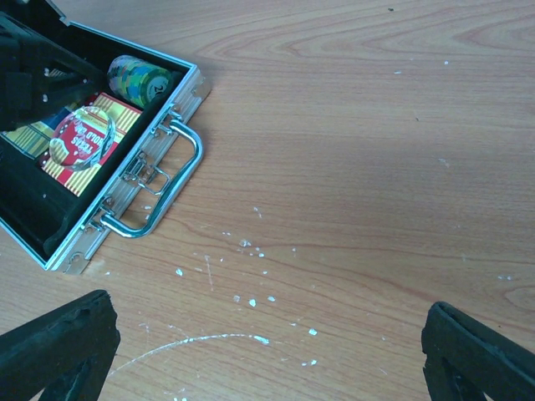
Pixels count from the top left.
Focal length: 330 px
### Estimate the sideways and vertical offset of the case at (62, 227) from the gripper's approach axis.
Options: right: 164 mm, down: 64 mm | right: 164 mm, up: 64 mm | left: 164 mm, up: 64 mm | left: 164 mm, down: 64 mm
left: 164 mm, down: 64 mm

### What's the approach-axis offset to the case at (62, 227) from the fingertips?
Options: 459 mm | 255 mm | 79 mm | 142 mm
142 mm

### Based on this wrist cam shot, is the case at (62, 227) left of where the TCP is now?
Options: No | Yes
Yes

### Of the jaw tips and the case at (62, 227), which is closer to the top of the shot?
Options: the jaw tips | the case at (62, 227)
the case at (62, 227)

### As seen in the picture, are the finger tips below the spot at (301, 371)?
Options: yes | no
no

